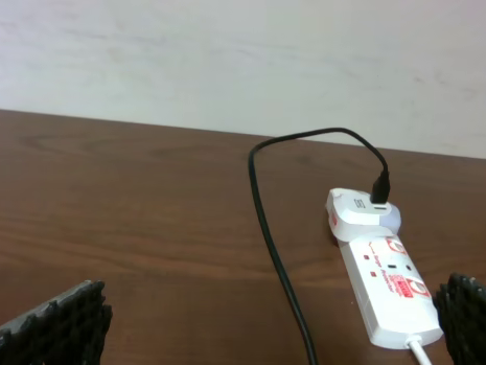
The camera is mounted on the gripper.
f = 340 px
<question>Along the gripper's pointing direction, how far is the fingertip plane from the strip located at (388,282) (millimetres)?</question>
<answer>173 millimetres</answer>
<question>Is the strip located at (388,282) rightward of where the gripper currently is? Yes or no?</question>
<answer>yes</answer>
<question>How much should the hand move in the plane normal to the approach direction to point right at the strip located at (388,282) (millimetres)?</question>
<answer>113 millimetres right, 137 millimetres down</answer>
